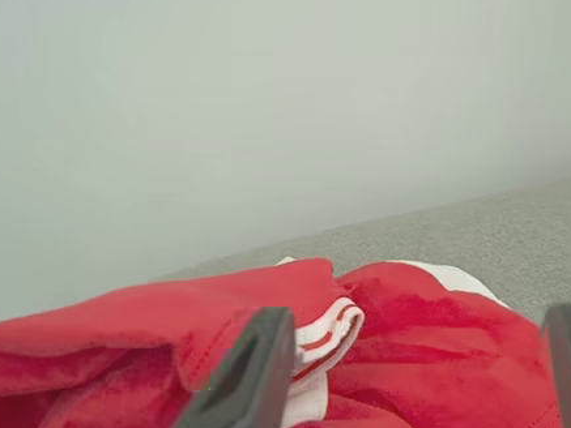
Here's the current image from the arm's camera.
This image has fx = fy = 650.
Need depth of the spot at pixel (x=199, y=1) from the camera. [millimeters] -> That's 481 mm.
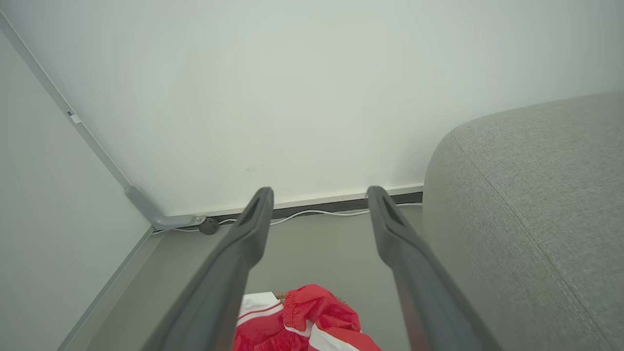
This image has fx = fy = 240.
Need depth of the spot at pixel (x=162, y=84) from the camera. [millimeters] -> That's 543 mm.
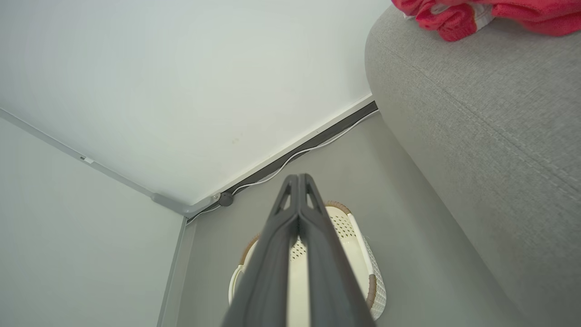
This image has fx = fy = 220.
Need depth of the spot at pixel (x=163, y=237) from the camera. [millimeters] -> That's 764 mm.
